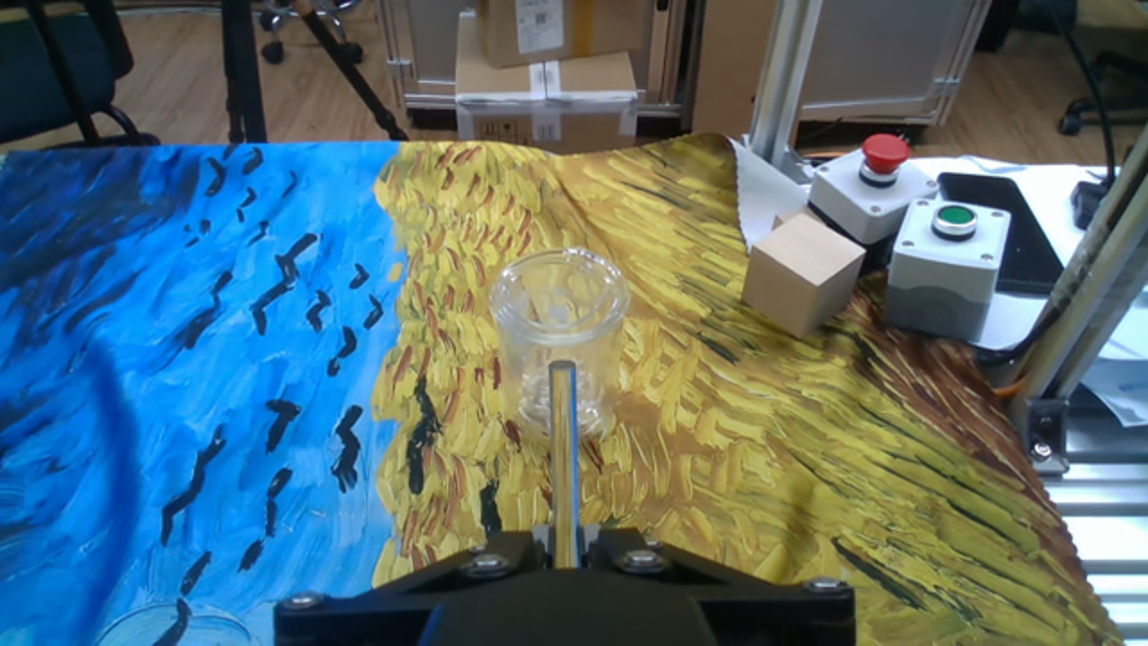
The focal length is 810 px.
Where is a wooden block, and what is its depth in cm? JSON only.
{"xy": [802, 271], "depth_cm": 58.0}
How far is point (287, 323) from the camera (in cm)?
61.2
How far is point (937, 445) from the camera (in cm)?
54.7
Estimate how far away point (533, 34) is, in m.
1.740
